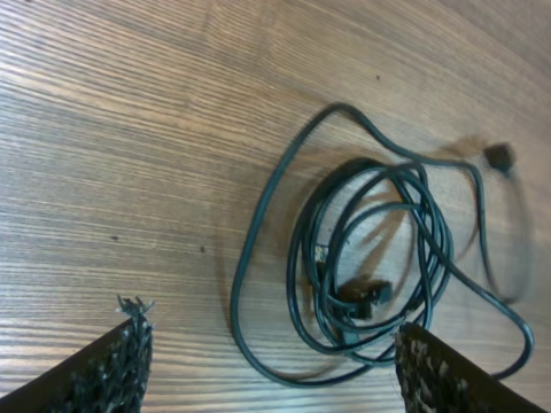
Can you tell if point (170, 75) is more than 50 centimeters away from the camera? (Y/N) N
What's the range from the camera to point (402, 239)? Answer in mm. 311 millimeters
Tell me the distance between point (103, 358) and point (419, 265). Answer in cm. 29.8 centimeters
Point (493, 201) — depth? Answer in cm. 35.0 centimeters
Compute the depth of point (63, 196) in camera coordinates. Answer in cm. 20.1 centimeters
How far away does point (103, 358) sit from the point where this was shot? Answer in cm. 7.0 centimeters
